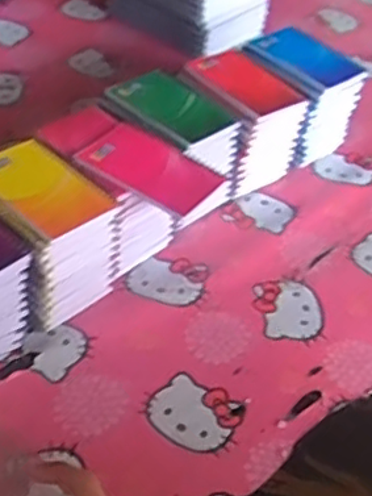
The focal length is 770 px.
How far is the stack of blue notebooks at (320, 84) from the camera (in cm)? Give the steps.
Edges: (280, 29), (334, 151)
True size ≈ 16.9 cm
Size in the image = √((334 − 280)² + (151 − 29)²) = 133 px
Distance = focal length × true size ÷ size in the image = 770 × 16.9 ÷ 133 = 97.8 cm
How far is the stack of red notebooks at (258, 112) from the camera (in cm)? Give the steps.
Edges: (229, 50), (279, 179)
True size ≈ 16.5 cm
Size in the image = √((279 − 229)² + (179 − 50)²) = 138 px
Distance = focal length × true size ÷ size in the image = 770 × 16.5 ÷ 138 = 92.1 cm
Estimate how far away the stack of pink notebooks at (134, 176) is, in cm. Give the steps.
Edges: (84, 107), (165, 248)
True size ≈ 16.8 cm
Size in the image = √((165 − 84)² + (248 − 107)²) = 163 px
Distance = focal length × true size ÷ size in the image = 770 × 16.8 ÷ 163 = 79.4 cm
